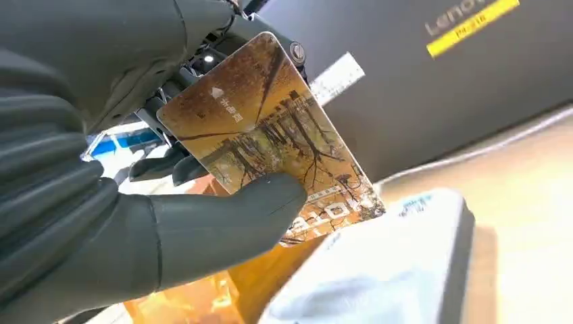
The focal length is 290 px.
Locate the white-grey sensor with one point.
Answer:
[378,269]

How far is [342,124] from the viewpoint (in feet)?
1.087

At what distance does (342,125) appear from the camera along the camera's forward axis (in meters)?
0.332

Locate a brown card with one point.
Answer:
(269,144)
